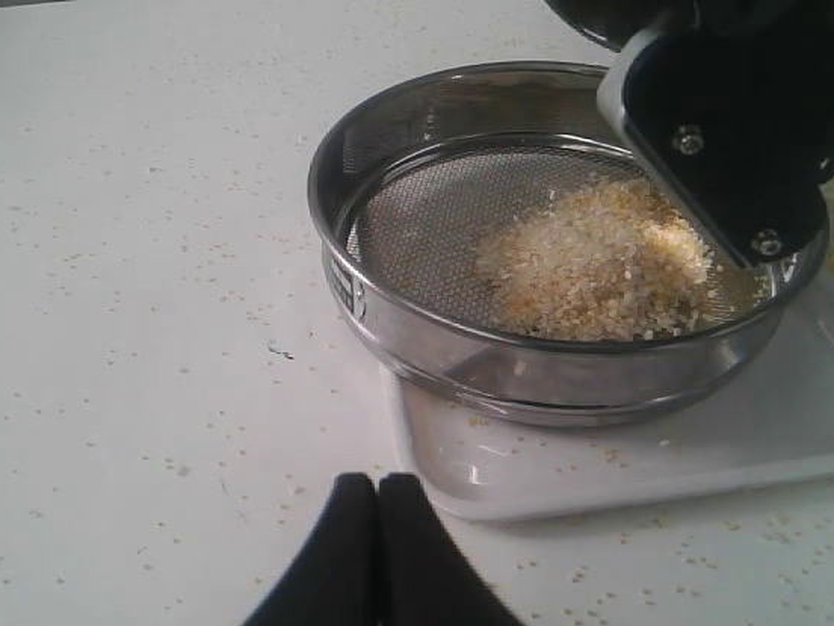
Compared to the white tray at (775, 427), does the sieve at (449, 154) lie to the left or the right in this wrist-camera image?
left

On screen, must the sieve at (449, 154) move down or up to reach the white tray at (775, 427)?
down

